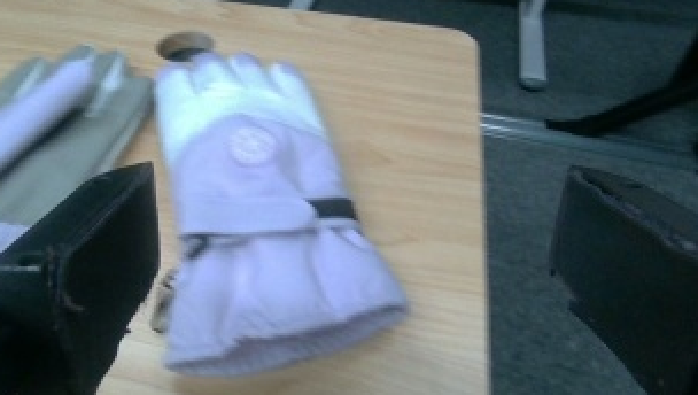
What's the range from the camera to the point at (157, 306)?
(A) 0.54 m
(B) 0.26 m
(B) 0.26 m
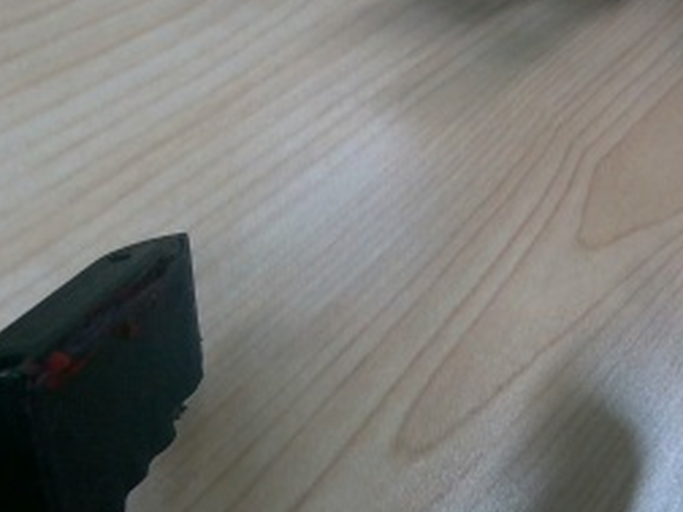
What's the range from the camera to the point at (31, 82)?
(A) 0.14 m
(B) 0.09 m
(C) 0.06 m
(D) 0.21 m
(A) 0.14 m
